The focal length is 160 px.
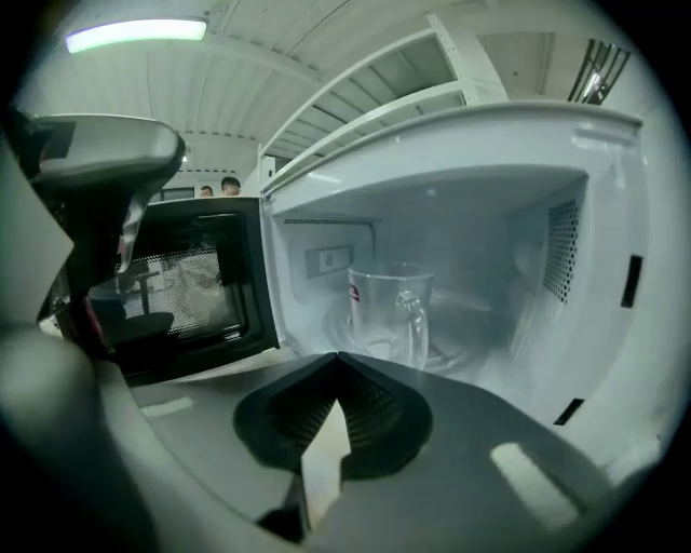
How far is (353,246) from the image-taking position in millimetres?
379

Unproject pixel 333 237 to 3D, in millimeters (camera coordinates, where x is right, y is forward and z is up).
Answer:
(-21, 321, 72)

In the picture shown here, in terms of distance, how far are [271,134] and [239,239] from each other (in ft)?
11.655

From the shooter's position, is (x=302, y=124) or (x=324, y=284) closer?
(x=324, y=284)

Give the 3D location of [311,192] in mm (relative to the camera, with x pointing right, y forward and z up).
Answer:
(-30, 142, 75)

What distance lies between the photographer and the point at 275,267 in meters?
0.229

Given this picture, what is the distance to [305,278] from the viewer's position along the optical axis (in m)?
0.292

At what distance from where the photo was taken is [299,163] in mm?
1070

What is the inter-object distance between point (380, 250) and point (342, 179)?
1.015 feet

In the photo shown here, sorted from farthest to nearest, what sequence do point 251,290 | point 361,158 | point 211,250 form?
point 251,290
point 211,250
point 361,158

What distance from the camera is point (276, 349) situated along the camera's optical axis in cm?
25.6

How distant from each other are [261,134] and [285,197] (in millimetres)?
3585

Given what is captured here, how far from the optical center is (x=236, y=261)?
0.202m

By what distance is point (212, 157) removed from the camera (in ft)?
8.407

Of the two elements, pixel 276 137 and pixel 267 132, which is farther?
pixel 267 132

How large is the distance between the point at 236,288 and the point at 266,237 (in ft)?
0.282

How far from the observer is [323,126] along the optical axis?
116.1cm
